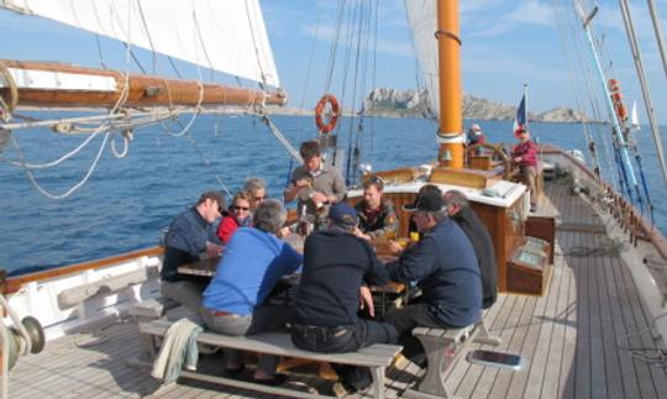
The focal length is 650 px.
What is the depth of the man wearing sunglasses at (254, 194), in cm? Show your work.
Edges: (253, 177), (253, 211)
True span ≈ 29.6 cm
Span in pixels = 211 - 177 = 34 px
Depth = focal length × true span / span in pixels = 650 × 29.6 / 34 = 565.9 cm
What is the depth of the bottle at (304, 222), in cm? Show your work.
Edges: (306, 204), (304, 236)
True span ≈ 28.1 cm
Span in pixels = √((306 - 304)² + (236 - 204)²) = 32 px
Depth = focal length × true span / span in pixels = 650 × 28.1 / 32 = 570.8 cm
